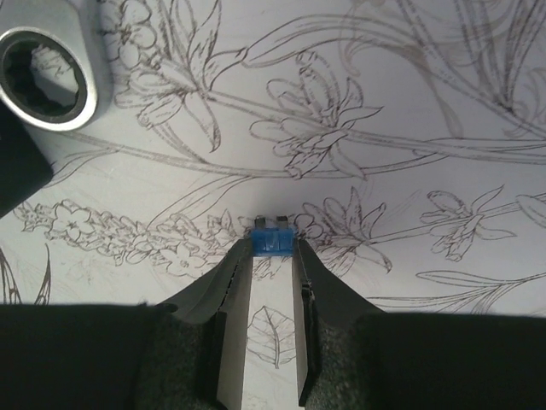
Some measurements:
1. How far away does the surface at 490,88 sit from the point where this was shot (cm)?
11.7 centimetres
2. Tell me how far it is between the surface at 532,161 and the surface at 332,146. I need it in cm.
7.9 centimetres
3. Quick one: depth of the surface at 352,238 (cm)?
14.9 centimetres
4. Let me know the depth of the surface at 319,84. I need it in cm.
11.7 centimetres
